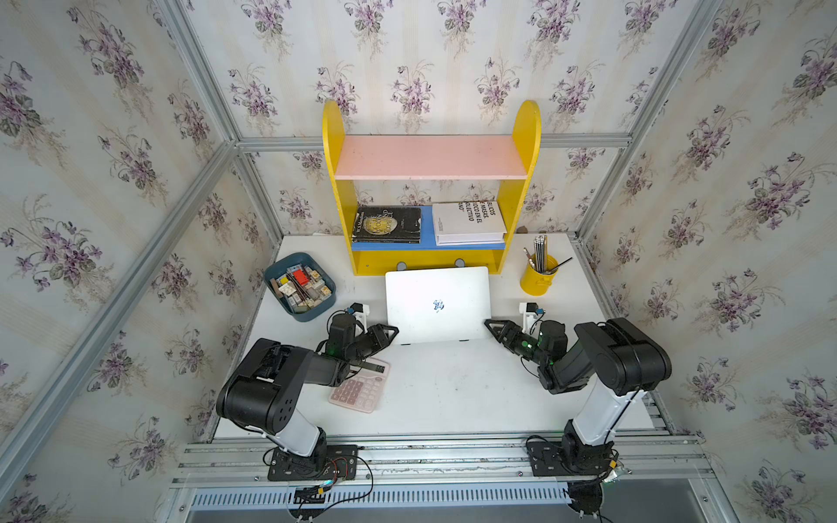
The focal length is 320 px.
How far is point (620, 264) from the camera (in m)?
1.070
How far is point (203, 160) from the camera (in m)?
0.847
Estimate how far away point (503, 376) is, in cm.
88.3
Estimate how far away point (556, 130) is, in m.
0.975
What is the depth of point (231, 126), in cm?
90.9
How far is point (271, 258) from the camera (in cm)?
120.2
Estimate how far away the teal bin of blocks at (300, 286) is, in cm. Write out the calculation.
True span ≈ 16.1 cm
Endpoints: (280, 301), (321, 270)
Span in the image = sqrt((321 - 280)^2 + (301 - 270)^2) = 51 px
Distance = focal length * true span / span in the image = 320 * 16.1 / 51 = 101.0 cm
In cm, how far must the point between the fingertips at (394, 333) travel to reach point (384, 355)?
7.2
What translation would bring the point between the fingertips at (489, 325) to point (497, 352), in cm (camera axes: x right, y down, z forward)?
2.3, 7.7, -0.7
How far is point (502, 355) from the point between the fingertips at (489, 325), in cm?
9.1
